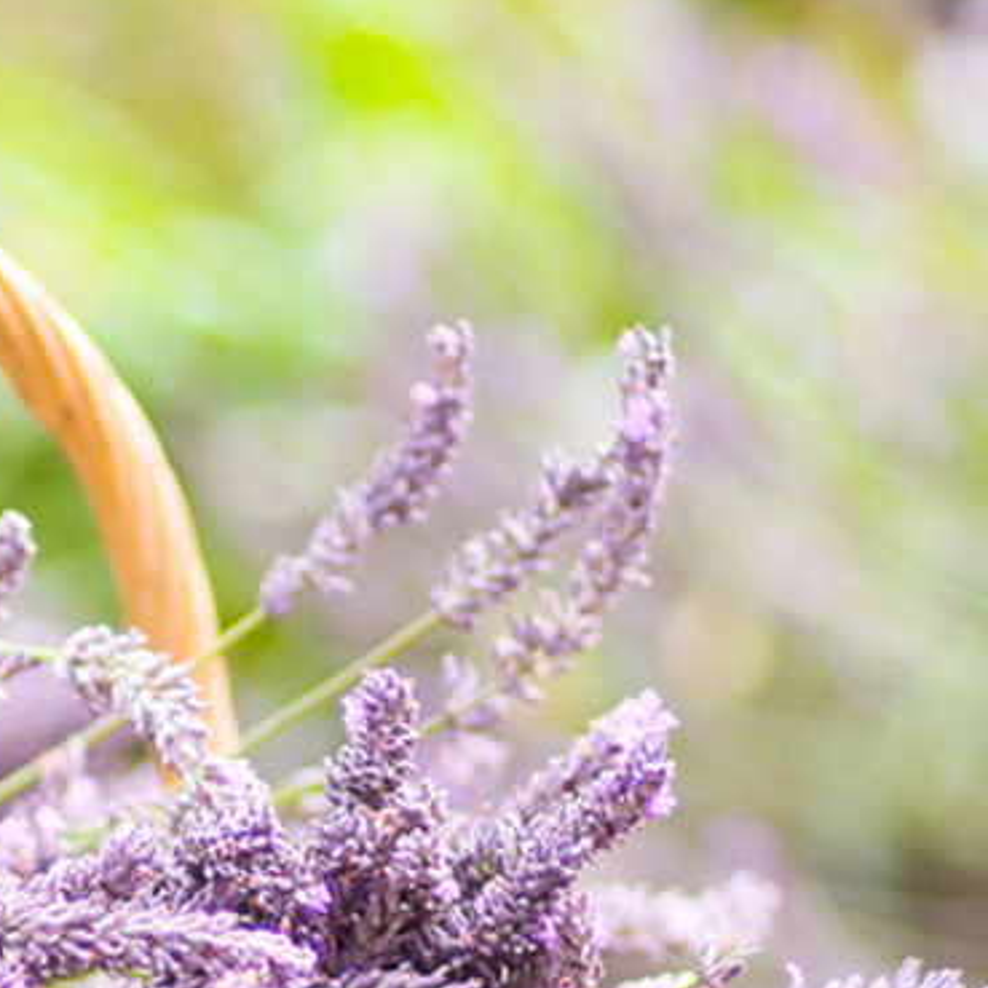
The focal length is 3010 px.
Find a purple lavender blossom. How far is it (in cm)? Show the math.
Position in the image: (555, 515)
Endpoints: (467, 702), (668, 338)
Size in the image = √((668 - 467)² + (702 - 338)²) = 416 px
True size ≈ 6.0 cm
Depth = focal length × true size / size in the image = 3010 × 6.0 / 416 = 43.4 cm
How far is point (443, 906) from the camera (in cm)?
40.0
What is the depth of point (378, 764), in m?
0.388
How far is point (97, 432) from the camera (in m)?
0.482
